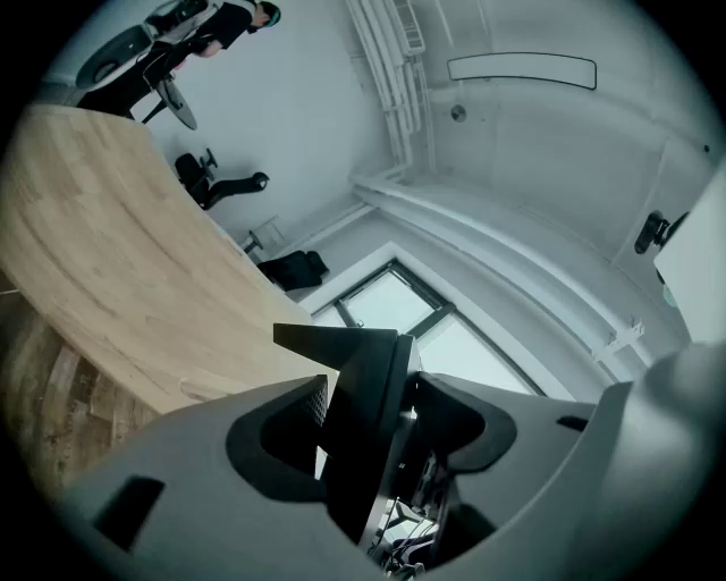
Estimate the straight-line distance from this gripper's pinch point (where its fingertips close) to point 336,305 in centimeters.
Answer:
191.5

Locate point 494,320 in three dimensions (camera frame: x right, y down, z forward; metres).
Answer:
(0.928, 0.221, 1.088)

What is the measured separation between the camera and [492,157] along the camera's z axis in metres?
1.42

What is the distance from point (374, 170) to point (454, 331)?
2511 millimetres

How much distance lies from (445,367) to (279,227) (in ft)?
8.38

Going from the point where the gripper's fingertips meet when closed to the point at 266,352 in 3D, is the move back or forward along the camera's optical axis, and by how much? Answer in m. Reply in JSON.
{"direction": "forward", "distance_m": 0.359}

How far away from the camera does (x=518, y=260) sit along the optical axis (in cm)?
92.1

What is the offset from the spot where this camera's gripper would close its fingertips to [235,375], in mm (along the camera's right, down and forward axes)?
(-303, 135, 194)

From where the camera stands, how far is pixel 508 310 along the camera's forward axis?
1078 millimetres

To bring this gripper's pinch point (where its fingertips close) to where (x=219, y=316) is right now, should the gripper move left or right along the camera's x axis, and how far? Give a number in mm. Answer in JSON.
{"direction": "left", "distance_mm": 396}

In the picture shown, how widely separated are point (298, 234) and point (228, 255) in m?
1.95

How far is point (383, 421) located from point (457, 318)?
163.7 cm

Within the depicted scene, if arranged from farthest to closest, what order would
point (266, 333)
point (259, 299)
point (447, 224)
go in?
1. point (447, 224)
2. point (259, 299)
3. point (266, 333)

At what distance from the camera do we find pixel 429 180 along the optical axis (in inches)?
90.64

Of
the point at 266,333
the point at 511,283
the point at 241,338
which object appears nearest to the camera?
the point at 241,338

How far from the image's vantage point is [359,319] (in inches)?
72.40

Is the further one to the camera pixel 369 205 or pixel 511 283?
pixel 369 205

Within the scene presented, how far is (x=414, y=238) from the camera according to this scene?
1830 mm

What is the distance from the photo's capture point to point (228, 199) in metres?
1.56

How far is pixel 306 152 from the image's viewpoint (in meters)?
1.74

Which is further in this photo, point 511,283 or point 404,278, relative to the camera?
point 404,278

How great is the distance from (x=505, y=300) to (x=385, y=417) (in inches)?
59.00

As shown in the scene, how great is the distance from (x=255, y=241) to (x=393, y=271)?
150.0cm

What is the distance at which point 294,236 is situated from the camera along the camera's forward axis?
91.73 inches

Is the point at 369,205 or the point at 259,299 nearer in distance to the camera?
the point at 259,299

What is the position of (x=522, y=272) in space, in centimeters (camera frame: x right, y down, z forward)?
(99.0, -11.3, 87.9)

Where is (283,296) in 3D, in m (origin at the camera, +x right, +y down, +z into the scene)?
(-0.483, 0.036, 0.919)
